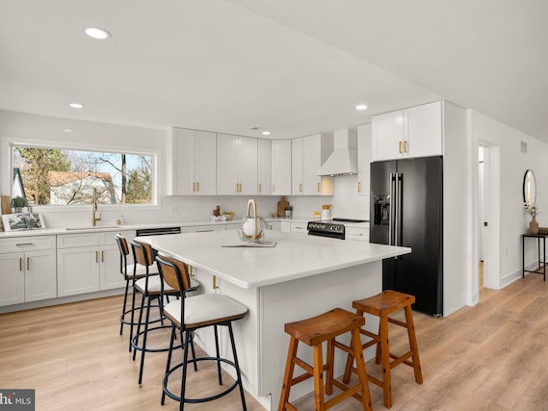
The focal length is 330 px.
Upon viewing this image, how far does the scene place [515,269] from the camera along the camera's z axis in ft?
16.8

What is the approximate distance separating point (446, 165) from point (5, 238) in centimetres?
497

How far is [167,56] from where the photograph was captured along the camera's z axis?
2583 mm

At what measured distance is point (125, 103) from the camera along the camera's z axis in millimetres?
3834

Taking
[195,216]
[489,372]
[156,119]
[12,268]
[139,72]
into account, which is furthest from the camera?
[195,216]

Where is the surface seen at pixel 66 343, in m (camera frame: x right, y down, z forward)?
(-1.88, 1.25, 3.01)

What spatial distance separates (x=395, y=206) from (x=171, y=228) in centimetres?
310

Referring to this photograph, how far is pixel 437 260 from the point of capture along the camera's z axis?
140 inches

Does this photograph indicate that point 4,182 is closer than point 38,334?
No

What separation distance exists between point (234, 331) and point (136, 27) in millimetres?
2124

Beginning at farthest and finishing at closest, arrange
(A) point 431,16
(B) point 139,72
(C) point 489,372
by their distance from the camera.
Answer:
1. (B) point 139,72
2. (C) point 489,372
3. (A) point 431,16

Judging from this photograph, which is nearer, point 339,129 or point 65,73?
point 65,73

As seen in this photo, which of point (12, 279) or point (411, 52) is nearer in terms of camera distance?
point (411, 52)

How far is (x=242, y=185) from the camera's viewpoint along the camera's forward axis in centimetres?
584

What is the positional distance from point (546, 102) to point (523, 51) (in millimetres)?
1945

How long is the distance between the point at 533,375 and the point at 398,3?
2.76 meters

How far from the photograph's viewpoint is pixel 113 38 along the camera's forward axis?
228cm

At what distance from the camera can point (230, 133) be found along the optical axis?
18.3 feet

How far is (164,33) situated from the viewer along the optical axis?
7.31ft

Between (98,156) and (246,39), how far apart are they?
11.7 feet

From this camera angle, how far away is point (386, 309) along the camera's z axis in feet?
6.88

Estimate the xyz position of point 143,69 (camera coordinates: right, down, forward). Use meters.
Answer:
(-1.12, -1.17, 2.85)

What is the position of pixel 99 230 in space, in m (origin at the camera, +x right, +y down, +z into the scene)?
(-2.26, 0.33, 4.30)
